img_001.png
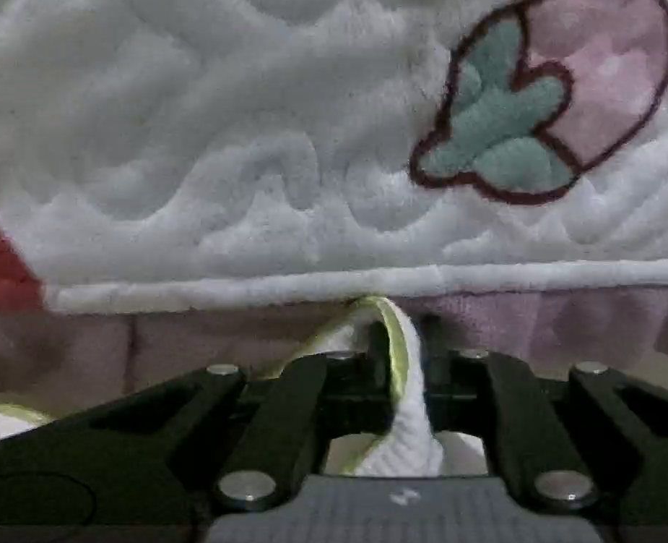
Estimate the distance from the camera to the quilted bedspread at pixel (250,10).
It's about 12.3 centimeters away.
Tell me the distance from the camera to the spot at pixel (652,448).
Roughly 6.3 centimeters from the viewpoint.
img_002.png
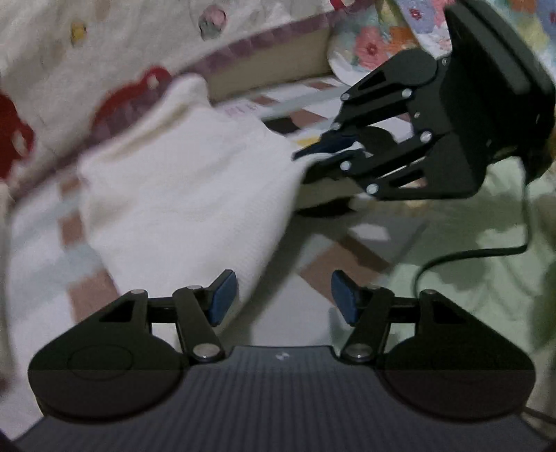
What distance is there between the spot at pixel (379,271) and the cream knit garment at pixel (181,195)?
Estimated: 20.7 centimeters.
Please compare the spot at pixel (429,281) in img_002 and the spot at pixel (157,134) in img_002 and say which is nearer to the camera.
The nearer one is the spot at pixel (429,281) in img_002.
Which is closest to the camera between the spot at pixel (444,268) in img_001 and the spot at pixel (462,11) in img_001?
The spot at pixel (462,11) in img_001, it seems.
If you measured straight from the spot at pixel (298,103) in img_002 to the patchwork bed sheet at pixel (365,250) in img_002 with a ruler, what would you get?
My estimate is 39.4 centimeters.
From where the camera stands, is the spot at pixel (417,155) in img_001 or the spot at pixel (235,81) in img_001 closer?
The spot at pixel (235,81) in img_001 sits closer.
